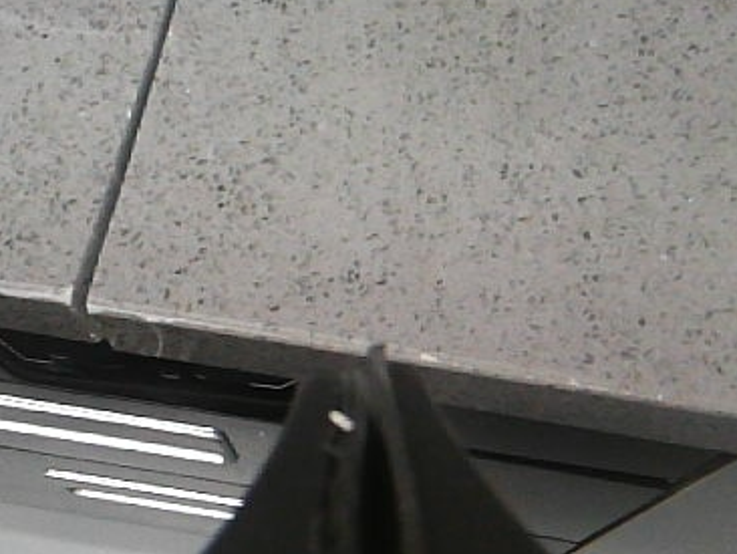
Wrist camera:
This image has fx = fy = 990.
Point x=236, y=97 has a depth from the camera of 0.30 meters.
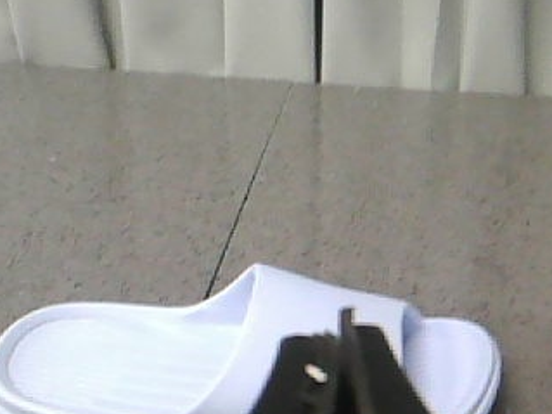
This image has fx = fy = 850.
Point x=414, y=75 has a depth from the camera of 0.77 meters.
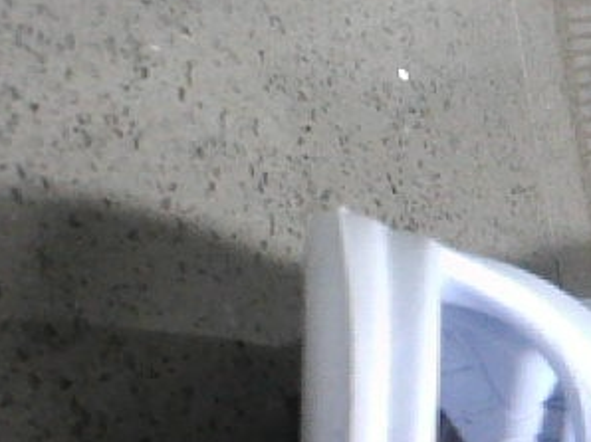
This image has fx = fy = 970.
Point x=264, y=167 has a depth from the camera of 0.23 meters.
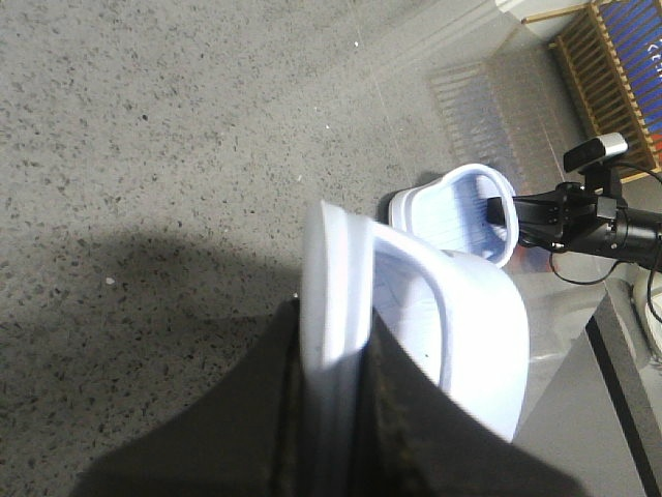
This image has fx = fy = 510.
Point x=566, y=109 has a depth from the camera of 1.37 meters.
